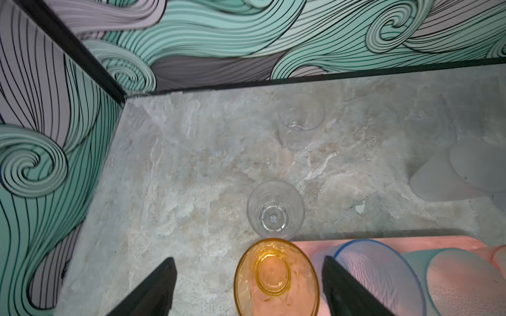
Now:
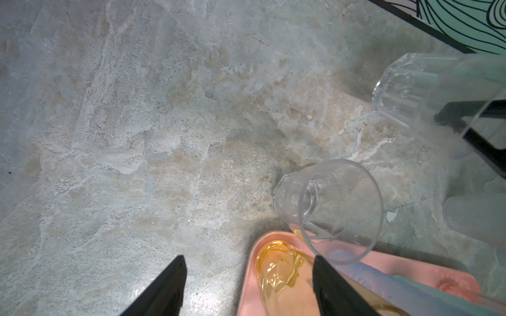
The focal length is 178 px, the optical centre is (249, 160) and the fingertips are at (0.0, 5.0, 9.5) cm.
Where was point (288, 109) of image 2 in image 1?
[252, 164]
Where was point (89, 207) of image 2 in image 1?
[151, 260]
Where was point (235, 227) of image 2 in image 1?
[236, 251]
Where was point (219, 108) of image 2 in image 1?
[211, 180]
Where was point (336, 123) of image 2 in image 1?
[288, 159]
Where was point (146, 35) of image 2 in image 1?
[169, 159]
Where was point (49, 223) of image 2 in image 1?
[133, 275]
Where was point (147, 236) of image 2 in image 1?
[183, 271]
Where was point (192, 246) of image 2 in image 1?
[211, 271]
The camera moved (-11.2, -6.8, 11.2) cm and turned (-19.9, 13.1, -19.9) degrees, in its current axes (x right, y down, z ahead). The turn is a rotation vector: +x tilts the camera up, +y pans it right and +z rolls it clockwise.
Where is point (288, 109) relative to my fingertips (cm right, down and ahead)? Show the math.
Match in image 1: (252, 164)
Lens distortion: small
With the camera's turn undone = (252, 164) rotated by (19.9, -13.1, 19.9) degrees = (220, 94)
Shift in x = 220 − 288 = -68 px
Pixels from centre = 220 − 249 = -29 px
Depth = (focal length × move right − pixels from centre × move ahead) / shift = (178 × (-11.2) − (-29) × 11.2) / (-68) = (-1993.6 − (-324.8)) / (-68) = -1668.8 / (-68) = 24.5 cm
Right of the camera ≈ 5.3 cm
Down from the camera ≈ -6.7 cm
Offset = (right, down, depth) − fingertips = (5.3, -6.7, 24.5) − (0.0, 5.0, 9.5) = (5.3, -11.7, 15.0) cm
If I closed now, would that point be between the fingertips? no
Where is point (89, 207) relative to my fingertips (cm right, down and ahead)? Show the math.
Match in image 1: (151, 260)
Lens distortion: small, but non-square pixels can throw off triangulation
Depth ≈ 19.2 cm
Right of the camera ≈ -17.3 cm
Down from the camera ≈ 4.7 cm
Offset = (right, down, depth) − fingertips = (-17.3, 4.7, 19.2) − (0.0, 5.0, 9.5) = (-17.3, -0.3, 9.7) cm
If I closed now, would that point be between the fingertips? no
